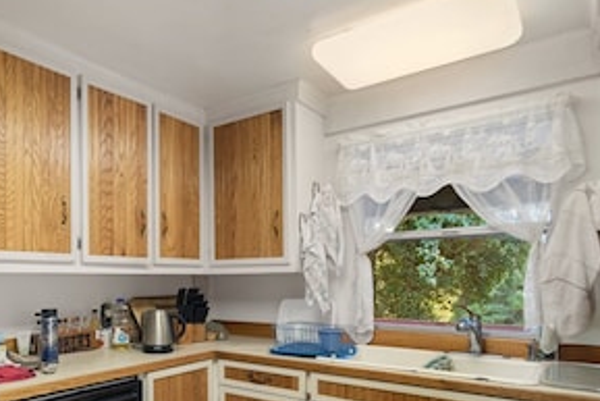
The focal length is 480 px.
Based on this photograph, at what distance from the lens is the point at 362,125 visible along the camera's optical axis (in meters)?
2.97

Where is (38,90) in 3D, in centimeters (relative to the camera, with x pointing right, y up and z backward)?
(-115, 48, -200)

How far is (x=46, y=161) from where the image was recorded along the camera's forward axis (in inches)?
78.5

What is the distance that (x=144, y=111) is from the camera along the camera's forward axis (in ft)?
8.58

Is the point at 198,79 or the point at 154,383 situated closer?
the point at 154,383

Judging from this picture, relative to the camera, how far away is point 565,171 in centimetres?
244

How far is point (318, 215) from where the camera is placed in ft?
9.14

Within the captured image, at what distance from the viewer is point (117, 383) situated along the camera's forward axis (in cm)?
185

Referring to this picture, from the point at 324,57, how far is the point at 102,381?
1679 mm

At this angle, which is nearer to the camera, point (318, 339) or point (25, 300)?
point (25, 300)

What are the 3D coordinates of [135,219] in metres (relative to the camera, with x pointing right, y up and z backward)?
(-0.89, -0.10, -2.45)

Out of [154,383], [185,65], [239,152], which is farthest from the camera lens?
[239,152]

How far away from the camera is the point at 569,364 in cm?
230

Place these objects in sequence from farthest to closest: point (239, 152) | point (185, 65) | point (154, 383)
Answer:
point (239, 152) > point (185, 65) > point (154, 383)

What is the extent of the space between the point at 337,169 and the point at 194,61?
1.02 m

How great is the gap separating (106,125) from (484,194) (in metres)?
1.87

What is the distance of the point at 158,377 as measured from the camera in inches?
82.0

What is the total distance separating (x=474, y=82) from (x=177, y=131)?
1.54 metres

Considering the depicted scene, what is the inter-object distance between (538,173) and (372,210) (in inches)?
29.9

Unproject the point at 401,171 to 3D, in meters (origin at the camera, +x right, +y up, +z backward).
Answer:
(0.48, 0.12, -2.77)

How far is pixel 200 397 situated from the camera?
233cm

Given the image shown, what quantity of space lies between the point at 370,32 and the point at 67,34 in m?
1.25

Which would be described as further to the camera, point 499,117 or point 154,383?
point 499,117
